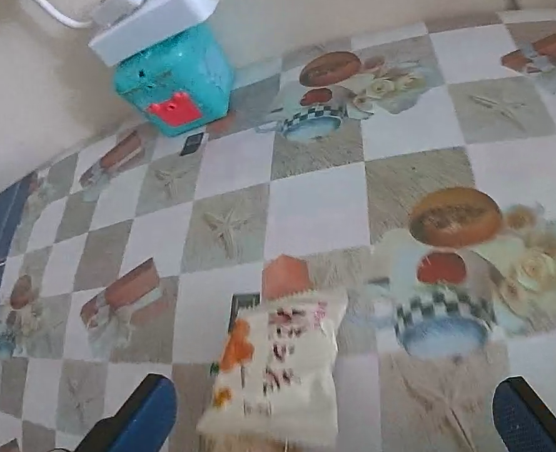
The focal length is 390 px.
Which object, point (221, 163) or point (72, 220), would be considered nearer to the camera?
point (221, 163)

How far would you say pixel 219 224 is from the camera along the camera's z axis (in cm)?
27.0

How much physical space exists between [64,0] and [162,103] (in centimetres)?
15.5

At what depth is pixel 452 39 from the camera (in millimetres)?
265

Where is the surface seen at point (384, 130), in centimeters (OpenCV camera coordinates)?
(7.1, -6.6, 24.9)

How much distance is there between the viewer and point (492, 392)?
0.148 metres

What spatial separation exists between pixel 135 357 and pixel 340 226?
0.549 ft

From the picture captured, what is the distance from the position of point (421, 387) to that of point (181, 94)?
273mm

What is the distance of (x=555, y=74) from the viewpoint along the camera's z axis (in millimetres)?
213

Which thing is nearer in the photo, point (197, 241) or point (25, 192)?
point (197, 241)

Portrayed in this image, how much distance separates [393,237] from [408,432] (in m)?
0.106

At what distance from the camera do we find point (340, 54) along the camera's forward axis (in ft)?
1.010

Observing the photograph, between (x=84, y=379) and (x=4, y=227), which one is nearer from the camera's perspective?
(x=84, y=379)

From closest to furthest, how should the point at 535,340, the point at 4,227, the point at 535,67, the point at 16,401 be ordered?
1. the point at 535,340
2. the point at 535,67
3. the point at 16,401
4. the point at 4,227

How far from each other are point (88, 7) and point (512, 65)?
0.362 m

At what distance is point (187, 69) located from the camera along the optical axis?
0.917 ft

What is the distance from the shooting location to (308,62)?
1.052ft

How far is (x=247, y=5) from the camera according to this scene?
30.1cm

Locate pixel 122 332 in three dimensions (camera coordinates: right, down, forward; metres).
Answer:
(-0.118, 0.076, 0.264)

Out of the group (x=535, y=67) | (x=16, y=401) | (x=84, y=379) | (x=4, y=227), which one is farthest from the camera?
(x=4, y=227)

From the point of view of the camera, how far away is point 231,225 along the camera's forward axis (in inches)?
10.40

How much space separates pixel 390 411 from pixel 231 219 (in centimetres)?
16.3

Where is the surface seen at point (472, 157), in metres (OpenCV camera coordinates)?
(0.117, -0.044, 0.211)
